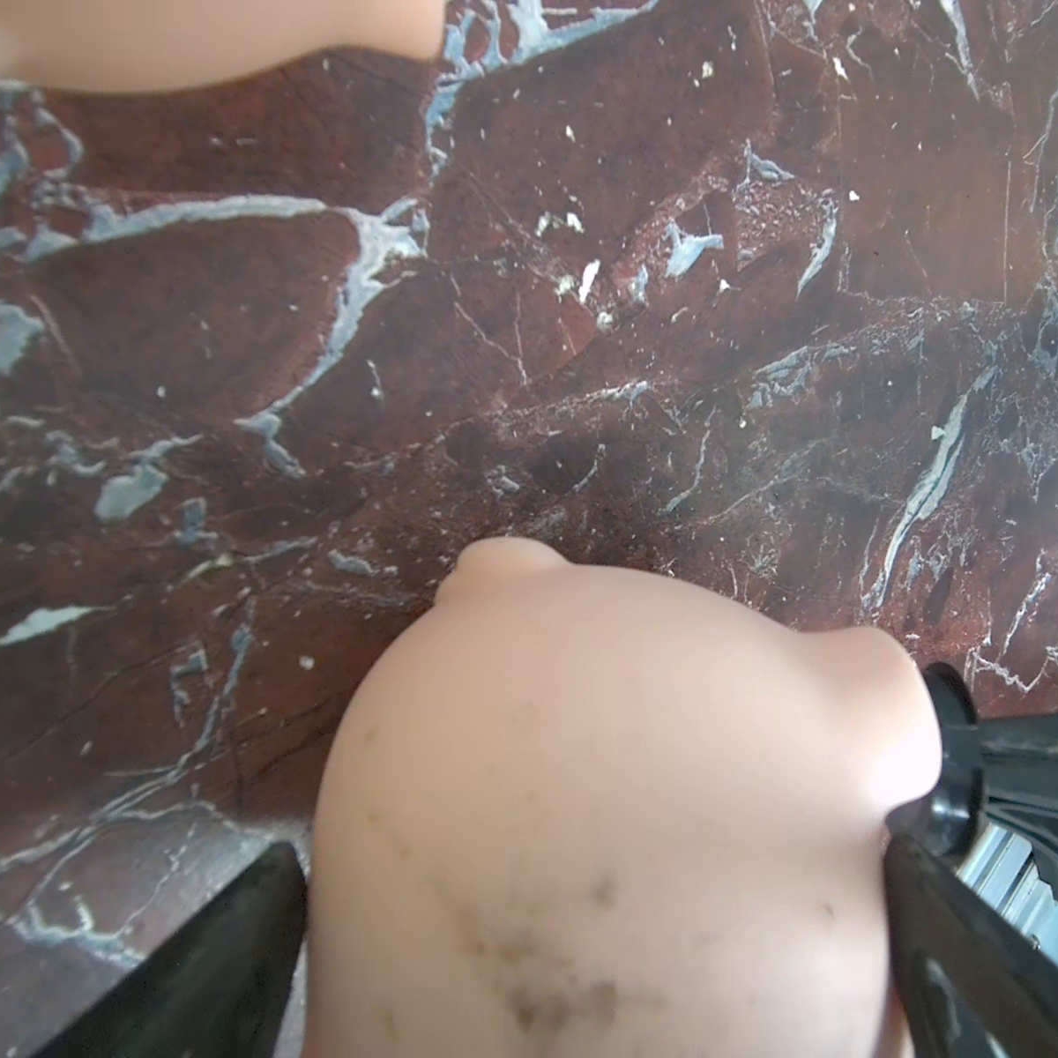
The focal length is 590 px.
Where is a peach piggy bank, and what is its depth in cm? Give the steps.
Location: (622, 769)
Edges: (320, 795), (887, 812)
Apparent size = sqrt((887 - 320)**2 + (812 - 795)**2) = 567 px
Real size ~ 8.3 cm
Distance from the camera = focal length * real size / apparent size = 590 * 8.3 / 567 = 8.6 cm
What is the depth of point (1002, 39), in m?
0.266
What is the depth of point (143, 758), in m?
0.121
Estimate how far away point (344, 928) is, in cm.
7.8
